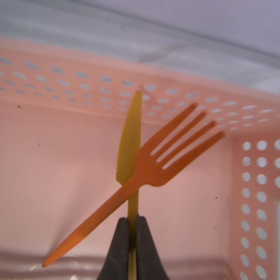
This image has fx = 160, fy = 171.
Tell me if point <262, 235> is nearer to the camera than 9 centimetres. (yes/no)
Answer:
No.
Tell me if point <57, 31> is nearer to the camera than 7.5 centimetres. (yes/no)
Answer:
No.
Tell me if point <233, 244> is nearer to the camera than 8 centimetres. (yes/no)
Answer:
No.
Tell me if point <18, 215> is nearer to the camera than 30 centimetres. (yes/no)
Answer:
Yes.
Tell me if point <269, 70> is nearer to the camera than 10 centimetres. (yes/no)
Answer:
No.
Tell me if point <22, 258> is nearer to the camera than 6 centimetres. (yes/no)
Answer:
No.
